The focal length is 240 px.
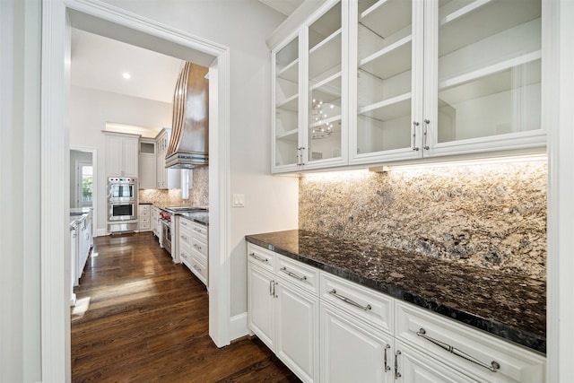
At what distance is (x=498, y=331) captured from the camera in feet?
2.48

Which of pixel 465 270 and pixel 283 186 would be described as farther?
pixel 283 186

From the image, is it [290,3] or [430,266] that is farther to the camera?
[290,3]

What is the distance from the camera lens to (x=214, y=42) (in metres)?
2.01

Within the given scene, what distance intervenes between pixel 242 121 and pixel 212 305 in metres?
1.65

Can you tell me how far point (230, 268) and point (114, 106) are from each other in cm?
707

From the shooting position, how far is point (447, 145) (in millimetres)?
1157

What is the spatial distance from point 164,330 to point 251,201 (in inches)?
58.0

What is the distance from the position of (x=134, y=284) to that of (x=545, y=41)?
424 centimetres

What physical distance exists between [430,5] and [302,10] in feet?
3.36

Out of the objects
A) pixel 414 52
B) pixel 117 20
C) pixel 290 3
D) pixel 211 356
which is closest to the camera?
pixel 414 52

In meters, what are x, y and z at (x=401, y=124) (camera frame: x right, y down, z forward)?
(0.66, -0.39, 1.39)

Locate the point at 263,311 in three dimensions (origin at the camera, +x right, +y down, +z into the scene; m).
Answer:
(-0.19, 0.96, 1.94)

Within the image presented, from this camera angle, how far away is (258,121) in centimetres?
227

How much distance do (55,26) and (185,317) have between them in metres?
2.54

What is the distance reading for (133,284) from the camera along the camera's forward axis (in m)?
3.32

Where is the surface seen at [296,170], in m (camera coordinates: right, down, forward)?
(0.08, -0.17, 2.03)

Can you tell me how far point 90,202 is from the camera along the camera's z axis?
7.77 meters

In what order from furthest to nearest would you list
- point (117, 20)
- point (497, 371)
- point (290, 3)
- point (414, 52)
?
point (290, 3), point (117, 20), point (414, 52), point (497, 371)

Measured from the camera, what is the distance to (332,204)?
2168 millimetres

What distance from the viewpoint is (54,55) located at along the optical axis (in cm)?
141

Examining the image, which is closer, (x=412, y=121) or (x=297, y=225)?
(x=412, y=121)

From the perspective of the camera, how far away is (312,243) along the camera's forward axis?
73.7 inches
